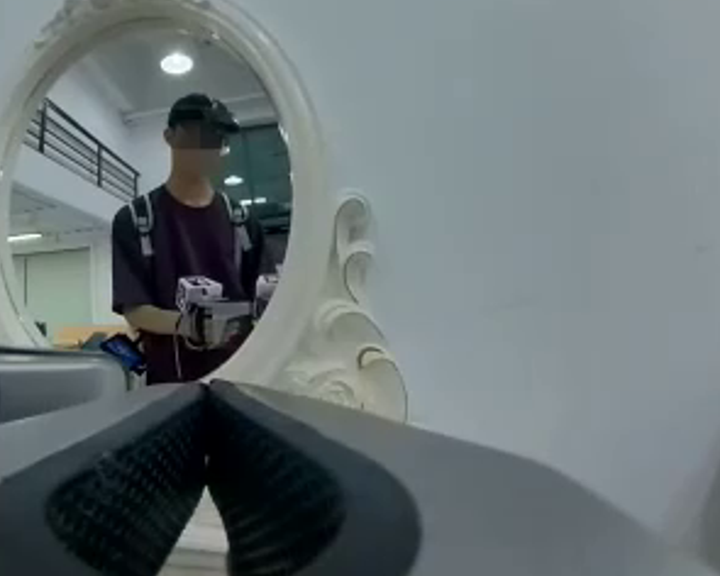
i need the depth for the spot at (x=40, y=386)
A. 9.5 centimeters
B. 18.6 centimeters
A. 9.5 centimeters
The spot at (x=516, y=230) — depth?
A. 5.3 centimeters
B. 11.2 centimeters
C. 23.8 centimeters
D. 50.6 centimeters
D. 50.6 centimeters
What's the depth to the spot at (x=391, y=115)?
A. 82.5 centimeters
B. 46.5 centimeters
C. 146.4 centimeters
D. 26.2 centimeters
B. 46.5 centimeters
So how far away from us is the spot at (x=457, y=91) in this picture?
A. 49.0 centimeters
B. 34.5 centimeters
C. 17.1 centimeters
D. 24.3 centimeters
A. 49.0 centimeters
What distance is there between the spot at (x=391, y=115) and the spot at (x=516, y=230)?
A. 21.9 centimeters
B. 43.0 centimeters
A. 21.9 centimeters
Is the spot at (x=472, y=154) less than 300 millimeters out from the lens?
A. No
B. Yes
A. No
